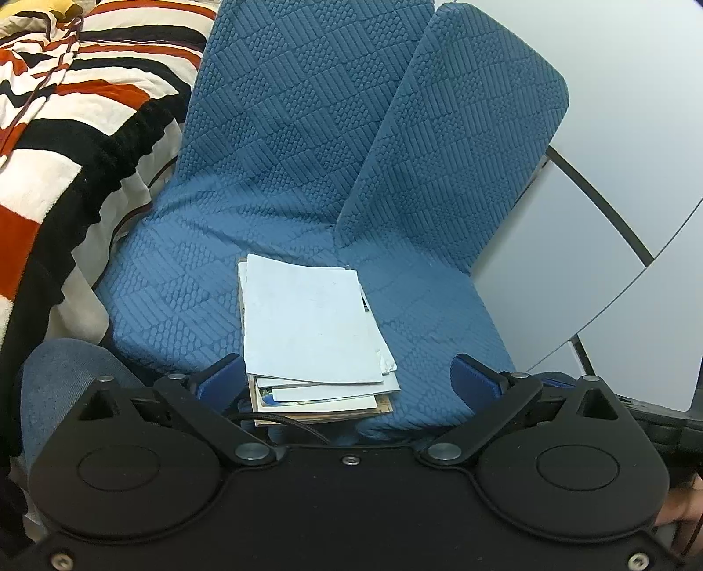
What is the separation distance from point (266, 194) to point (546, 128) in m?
0.597

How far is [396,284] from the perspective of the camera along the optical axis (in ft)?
2.091

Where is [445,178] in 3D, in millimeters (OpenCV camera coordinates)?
(186, -198, 612)

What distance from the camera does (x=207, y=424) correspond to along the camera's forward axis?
67 mm

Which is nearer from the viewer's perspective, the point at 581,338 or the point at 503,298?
the point at 581,338

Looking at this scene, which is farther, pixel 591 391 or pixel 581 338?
pixel 581 338

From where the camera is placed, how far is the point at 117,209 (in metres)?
0.412

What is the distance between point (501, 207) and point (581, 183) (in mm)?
207

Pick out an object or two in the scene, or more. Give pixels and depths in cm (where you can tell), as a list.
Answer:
- chair seat (185, 290): 43.7 cm
- striped blanket (66, 110)

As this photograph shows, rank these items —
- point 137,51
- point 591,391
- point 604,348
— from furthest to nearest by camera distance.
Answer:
point 137,51 → point 604,348 → point 591,391

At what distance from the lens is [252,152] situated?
1.881 feet

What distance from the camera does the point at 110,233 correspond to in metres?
0.412

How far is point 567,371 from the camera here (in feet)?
1.887

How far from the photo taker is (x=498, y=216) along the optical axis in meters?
0.686

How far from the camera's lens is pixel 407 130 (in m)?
0.530

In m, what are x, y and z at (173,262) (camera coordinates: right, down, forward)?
(-0.269, -0.027, 0.457)

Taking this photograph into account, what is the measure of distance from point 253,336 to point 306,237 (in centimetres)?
28.9

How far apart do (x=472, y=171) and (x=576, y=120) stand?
12.86 inches
